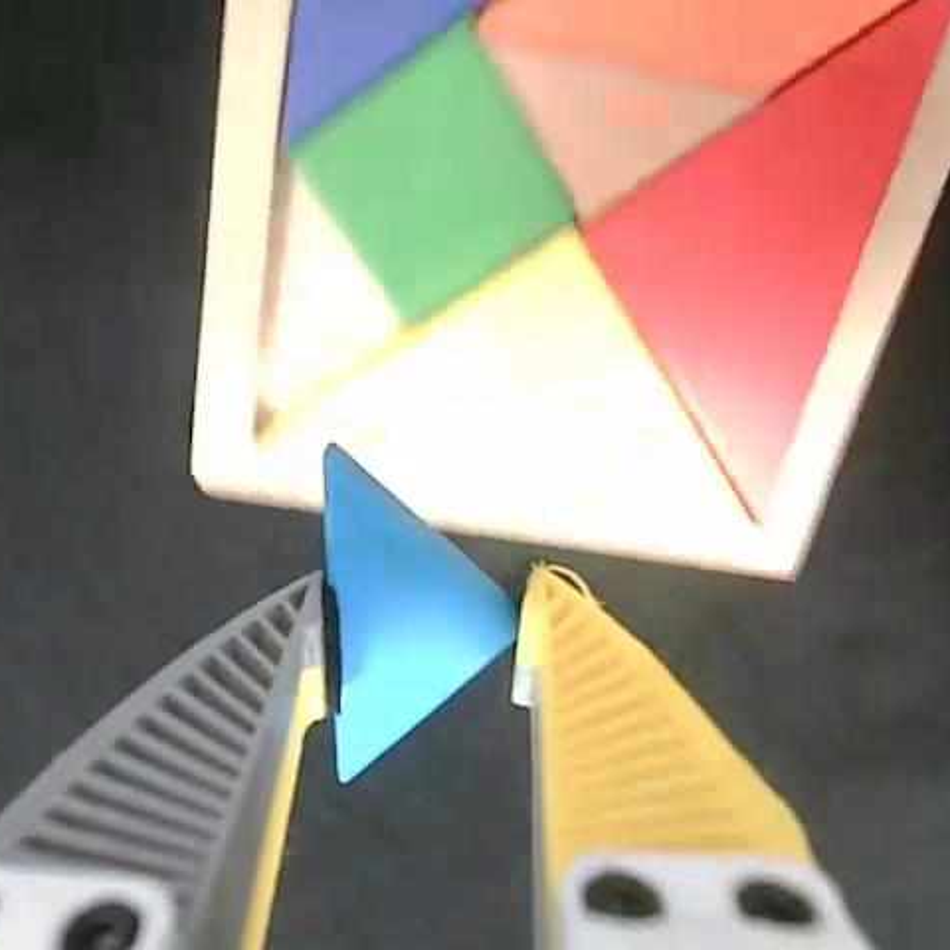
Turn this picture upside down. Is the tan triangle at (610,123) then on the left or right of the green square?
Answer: Left
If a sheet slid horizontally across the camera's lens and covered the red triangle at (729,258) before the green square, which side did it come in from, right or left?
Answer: Right
